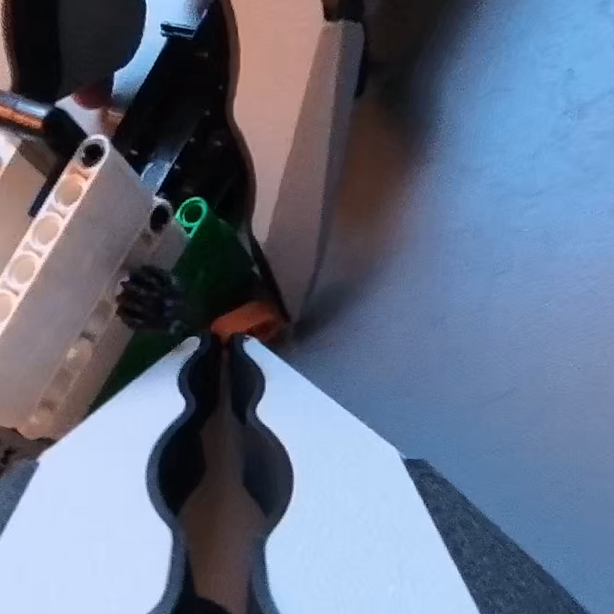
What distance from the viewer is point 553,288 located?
5.79 inches

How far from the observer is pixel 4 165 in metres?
0.118

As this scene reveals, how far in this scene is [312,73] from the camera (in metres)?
0.126

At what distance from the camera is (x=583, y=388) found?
13.7 cm
